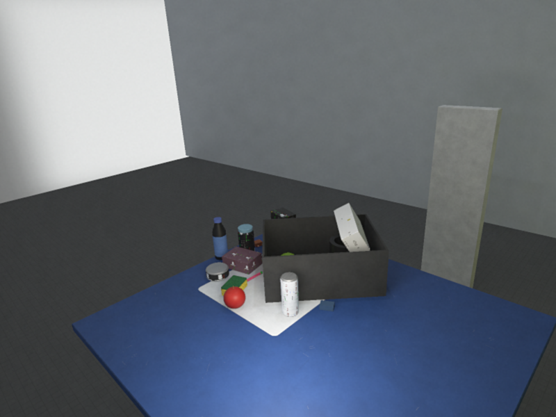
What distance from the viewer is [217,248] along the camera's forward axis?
1.536m

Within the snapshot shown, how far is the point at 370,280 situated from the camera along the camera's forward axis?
1.252 meters

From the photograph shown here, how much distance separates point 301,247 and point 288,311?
0.385 meters

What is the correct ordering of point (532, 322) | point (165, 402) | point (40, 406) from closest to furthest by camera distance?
1. point (165, 402)
2. point (532, 322)
3. point (40, 406)

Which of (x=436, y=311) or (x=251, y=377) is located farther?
(x=436, y=311)

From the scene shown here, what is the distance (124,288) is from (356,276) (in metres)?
2.035

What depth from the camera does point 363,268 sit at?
123.5cm

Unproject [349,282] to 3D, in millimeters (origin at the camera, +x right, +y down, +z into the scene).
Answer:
(234, 241, 1253)

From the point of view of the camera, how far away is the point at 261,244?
165.2 cm

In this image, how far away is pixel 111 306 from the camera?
4.250ft

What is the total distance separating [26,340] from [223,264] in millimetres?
1616

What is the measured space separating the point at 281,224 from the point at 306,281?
31.1cm

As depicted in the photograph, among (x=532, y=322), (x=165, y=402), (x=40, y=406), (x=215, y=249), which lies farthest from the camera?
(x=40, y=406)

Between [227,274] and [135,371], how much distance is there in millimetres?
484

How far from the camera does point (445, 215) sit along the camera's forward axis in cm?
238.2

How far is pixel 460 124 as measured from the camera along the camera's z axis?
7.085 ft

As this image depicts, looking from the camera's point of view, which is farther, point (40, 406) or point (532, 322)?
point (40, 406)

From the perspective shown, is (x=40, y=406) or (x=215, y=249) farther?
(x=40, y=406)

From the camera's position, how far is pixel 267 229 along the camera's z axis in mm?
1497

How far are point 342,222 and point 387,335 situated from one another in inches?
15.13

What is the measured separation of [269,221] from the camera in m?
1.485

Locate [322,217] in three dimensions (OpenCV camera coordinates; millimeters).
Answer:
(170, 36, 1486)

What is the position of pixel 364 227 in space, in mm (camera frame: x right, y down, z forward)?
(338, 75, 1505)
